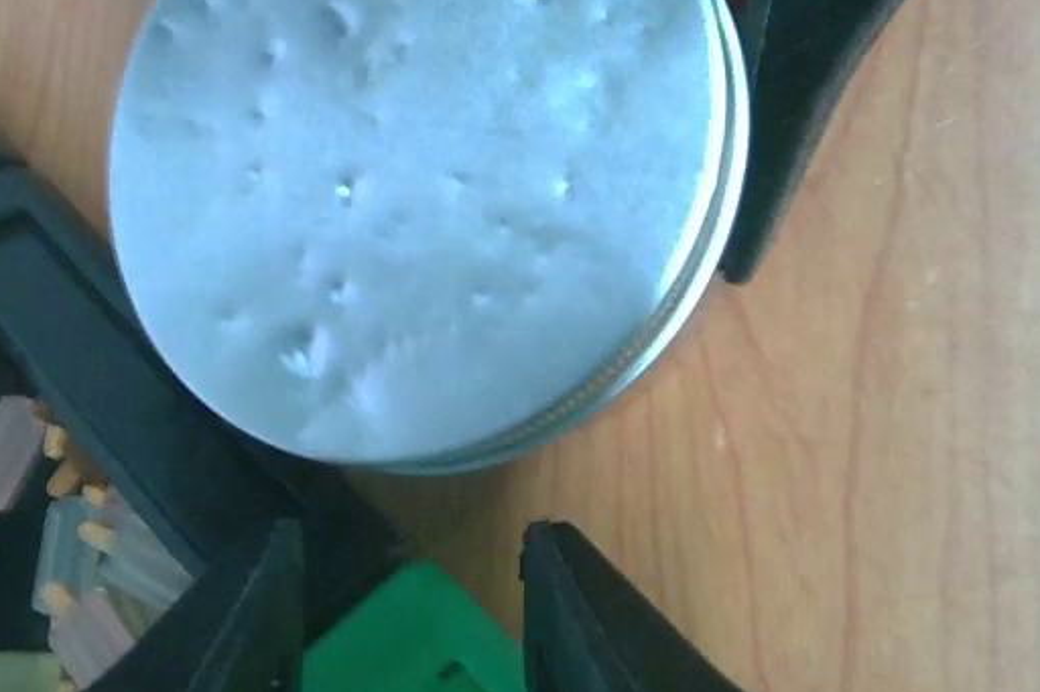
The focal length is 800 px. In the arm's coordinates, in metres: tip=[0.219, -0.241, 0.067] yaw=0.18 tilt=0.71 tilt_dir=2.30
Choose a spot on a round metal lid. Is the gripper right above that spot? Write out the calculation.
Round metal lid: pixel (419, 151)
Going straight down, the gripper lands at: (540, 515)
Error right in the image ≈ 0.003 m
Error up in the image ≈ 0.050 m
Image right, in the arm's axes = (cos(yaw), sin(yaw)) = (cos(0.18), sin(0.18)) = (0.984, 0.179)
Image up, in the arm's axes = (-sin(yaw), cos(yaw)) = (-0.179, 0.984)
Move = error right × image right + error up × image up = 0.003 × (0.984, 0.179) + 0.050 × (-0.179, 0.984) = (-0.006, 0.050) m
Target = tip + move = (0.219, -0.241) + (-0.006, 0.050) = (0.213, -0.191) m
Length of the move = √((-0.006)² + 0.050²) = 0.050 m
Lined up (within 0.02 m)? 0.050 ≥ 0.02, so no
